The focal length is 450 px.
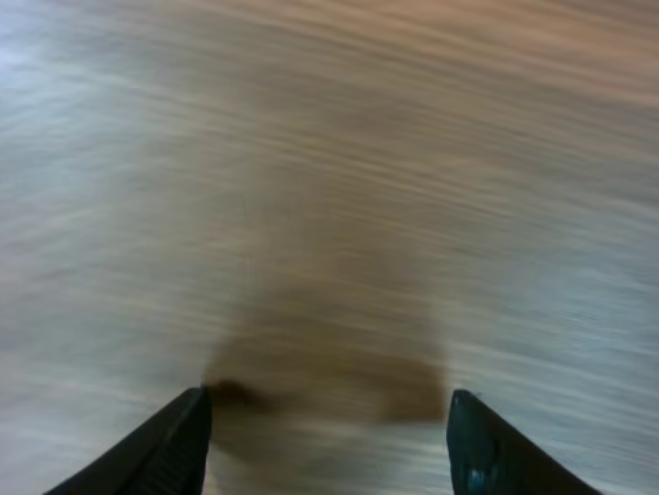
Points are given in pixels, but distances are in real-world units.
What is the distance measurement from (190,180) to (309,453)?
0.215 feet

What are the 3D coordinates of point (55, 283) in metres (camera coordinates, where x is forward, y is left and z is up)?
(0.094, 0.059, -0.008)

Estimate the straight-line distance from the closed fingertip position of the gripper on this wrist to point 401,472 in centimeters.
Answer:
2.5

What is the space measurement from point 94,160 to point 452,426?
0.300ft

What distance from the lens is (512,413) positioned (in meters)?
0.10

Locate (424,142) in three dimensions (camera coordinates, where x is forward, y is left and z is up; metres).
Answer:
(0.092, -0.020, 0.022)

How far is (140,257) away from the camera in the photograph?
0.09 m

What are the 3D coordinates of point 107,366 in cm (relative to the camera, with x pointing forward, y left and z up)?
(9.7, 4.9, -2.6)

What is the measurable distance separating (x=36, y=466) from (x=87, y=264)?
0.05 metres

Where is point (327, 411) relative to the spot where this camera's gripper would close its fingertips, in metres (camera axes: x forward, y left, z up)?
(0.004, 0.000, -0.002)

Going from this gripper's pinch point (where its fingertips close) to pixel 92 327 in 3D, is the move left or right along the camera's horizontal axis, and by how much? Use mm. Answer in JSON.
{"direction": "left", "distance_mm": 51}

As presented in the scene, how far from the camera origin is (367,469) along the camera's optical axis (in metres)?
0.10

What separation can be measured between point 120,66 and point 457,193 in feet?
0.24

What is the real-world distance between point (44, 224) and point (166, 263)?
27mm

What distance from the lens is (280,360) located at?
0.10 m

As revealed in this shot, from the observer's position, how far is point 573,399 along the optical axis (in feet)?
0.33

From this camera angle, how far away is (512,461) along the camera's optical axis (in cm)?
6.4

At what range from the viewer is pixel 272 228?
0.307 ft

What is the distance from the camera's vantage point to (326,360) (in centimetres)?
9.8

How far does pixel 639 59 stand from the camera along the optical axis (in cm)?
9.0

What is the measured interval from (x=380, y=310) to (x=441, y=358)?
0.02m
